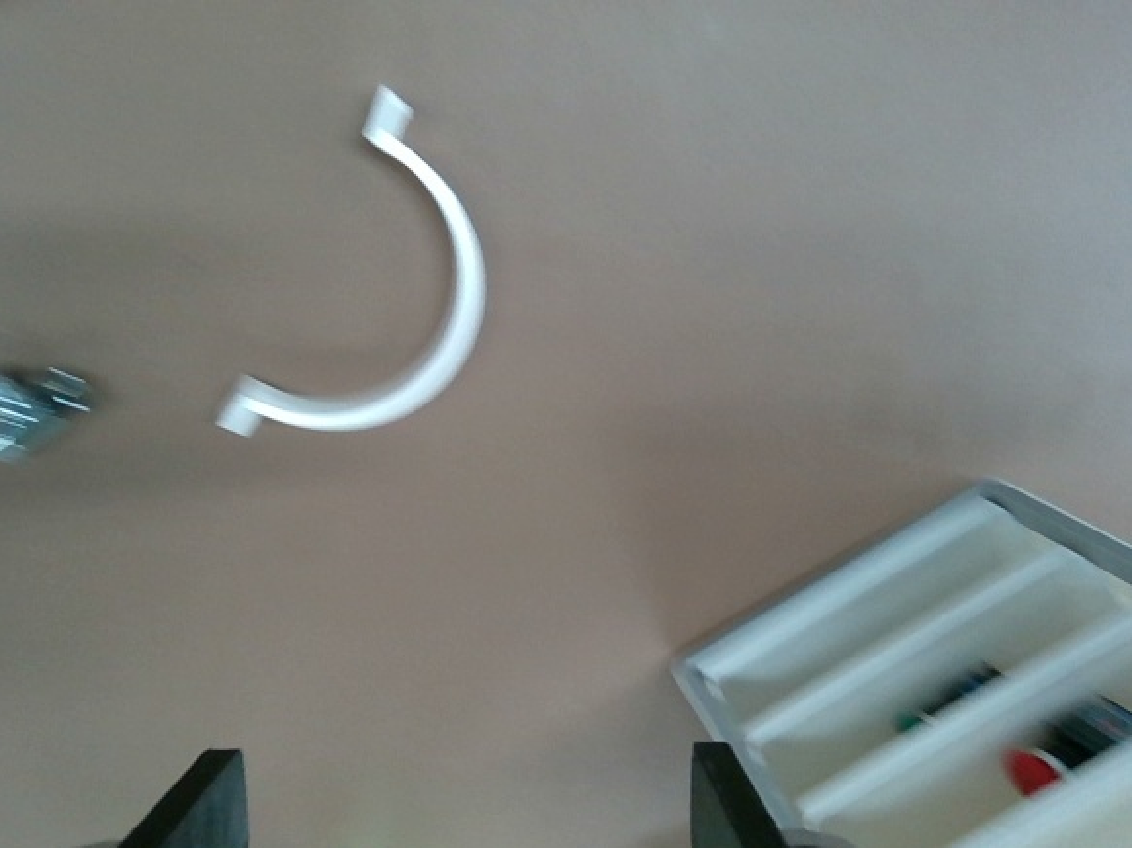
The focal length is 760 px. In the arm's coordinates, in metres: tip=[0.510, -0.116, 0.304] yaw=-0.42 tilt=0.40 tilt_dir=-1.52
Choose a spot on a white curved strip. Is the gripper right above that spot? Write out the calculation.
White curved strip: at (390, 401)
Where the gripper would land: (398, 360)
Gap right in the image ~ -0.007 m
Gap up in the image ~ -0.022 m
Image right, in the arm's axes = (cos(yaw), sin(yaw)) = (cos(-0.42), sin(-0.42)) = (0.913, -0.408)
Image up, in the arm's axes = (-sin(yaw), cos(yaw)) = (0.408, 0.913)
Move = gap right * image right + gap up * image up = -0.007 * (0.913, -0.408) + (-0.022) * (0.408, 0.913) = (-0.015, -0.017) m
Target = tip + move = (0.510, -0.116) + (-0.015, -0.017) = (0.495, -0.133) m
Length of the move = sqrt((-0.015)**2 + (-0.017)**2) = 0.023 m
Lined up (within 0.02 m)? 0.023 >= 0.02, so no
